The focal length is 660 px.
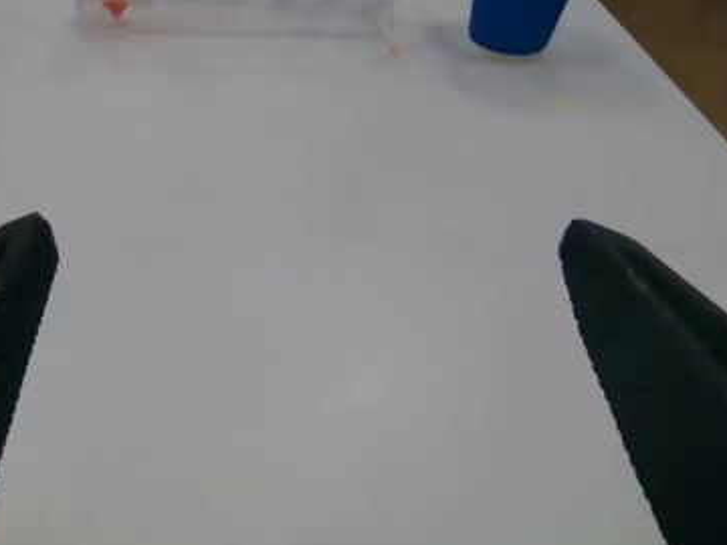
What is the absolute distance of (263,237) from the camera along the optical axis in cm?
33.8

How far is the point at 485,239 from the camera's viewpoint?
0.359 meters

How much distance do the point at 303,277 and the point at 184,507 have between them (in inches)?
5.02

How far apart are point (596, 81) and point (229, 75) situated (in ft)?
0.867

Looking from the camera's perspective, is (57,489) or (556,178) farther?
(556,178)

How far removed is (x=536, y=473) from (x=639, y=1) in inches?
109.39

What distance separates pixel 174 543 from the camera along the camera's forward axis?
8.68 inches

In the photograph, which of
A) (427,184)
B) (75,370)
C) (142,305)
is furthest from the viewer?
(427,184)

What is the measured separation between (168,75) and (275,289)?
0.720 feet

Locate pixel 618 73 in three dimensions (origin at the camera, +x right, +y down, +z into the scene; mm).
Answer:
(184, -147, 514)

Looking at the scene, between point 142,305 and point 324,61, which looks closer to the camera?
point 142,305

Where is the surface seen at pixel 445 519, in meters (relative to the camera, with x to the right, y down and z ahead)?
(0.028, 0.089, 0.244)

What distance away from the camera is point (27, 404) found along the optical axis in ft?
0.813

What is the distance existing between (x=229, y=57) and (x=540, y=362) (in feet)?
1.032

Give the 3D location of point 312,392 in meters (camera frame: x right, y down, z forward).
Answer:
(-0.022, 0.050, 0.274)

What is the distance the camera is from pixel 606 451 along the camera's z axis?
27.6cm

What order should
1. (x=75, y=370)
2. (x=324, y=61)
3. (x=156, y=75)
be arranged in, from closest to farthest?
(x=75, y=370) → (x=156, y=75) → (x=324, y=61)

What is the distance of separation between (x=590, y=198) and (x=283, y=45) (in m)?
0.250

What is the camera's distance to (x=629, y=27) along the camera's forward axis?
2.445 meters

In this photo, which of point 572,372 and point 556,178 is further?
point 556,178

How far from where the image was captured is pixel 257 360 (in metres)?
0.282

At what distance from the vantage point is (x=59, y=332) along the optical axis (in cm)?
27.5

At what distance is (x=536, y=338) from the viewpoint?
1.029 feet
